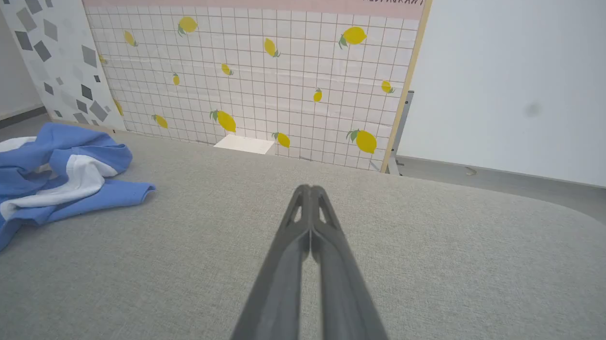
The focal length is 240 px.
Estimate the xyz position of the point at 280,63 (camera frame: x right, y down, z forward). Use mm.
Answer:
(-80, -381, 846)

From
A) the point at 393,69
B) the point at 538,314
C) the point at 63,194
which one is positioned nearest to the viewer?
the point at 538,314

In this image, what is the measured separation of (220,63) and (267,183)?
28.24 inches

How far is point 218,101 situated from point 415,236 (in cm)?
91.6

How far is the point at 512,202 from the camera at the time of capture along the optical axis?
1.313ft

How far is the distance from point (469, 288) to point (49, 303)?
417 mm

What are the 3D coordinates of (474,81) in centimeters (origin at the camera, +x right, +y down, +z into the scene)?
(65.4, -33.7, 89.0)

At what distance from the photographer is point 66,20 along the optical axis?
3.060 feet

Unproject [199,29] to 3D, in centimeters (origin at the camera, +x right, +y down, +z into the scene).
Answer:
(-37.4, -51.1, 84.5)

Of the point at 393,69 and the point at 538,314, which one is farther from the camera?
the point at 393,69

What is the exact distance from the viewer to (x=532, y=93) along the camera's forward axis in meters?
0.863

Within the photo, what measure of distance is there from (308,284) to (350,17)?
783 millimetres

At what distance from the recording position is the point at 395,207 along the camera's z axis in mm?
353

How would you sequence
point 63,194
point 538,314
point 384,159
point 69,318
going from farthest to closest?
point 384,159 → point 63,194 → point 538,314 → point 69,318

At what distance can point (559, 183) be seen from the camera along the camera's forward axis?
3.317ft

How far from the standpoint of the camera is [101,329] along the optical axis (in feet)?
0.630

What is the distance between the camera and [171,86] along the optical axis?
0.996m

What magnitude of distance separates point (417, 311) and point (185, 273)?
0.753 ft

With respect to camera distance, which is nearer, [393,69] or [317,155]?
[393,69]

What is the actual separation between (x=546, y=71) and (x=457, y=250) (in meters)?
0.980

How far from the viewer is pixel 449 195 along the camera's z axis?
0.398 meters

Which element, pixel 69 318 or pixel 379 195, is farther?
pixel 379 195

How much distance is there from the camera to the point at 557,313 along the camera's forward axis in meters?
0.232
